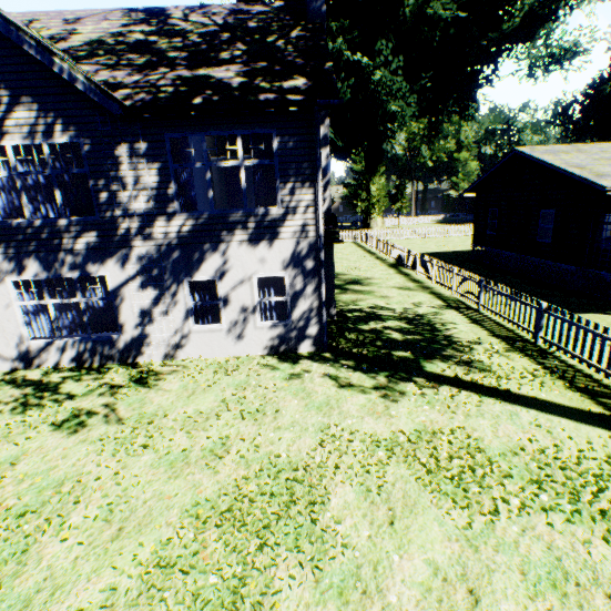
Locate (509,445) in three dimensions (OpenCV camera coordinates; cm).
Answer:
(377, 258, 649)

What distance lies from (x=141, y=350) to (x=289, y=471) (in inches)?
273

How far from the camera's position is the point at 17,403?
8980 mm

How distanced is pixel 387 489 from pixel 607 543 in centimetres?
284

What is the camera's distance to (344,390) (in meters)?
8.69

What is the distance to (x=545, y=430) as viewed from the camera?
6.82 meters

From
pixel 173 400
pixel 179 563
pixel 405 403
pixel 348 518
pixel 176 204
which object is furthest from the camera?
pixel 176 204

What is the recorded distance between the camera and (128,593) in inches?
169

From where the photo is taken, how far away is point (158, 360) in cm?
1104

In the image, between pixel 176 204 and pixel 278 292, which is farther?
pixel 278 292

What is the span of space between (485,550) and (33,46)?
42.9 feet

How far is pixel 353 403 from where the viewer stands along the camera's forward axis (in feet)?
26.7

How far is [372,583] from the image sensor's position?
4.25 meters

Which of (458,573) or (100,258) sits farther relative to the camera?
(100,258)

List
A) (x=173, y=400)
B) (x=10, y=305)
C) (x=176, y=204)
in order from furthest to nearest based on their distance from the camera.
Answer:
(x=10, y=305) > (x=176, y=204) > (x=173, y=400)

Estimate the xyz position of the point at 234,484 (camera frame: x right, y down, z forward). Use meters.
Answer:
(-1.18, 2.97, 5.87)

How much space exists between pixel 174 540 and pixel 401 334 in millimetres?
9125

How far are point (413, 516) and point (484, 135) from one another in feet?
275

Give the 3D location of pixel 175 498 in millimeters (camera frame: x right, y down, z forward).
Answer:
(-2094, 3124, 5711)

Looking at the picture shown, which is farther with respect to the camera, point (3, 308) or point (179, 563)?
point (3, 308)

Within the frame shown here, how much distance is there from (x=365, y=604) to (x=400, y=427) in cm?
352

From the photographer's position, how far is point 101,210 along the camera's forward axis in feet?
32.1

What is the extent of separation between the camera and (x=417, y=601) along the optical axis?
4.03 metres
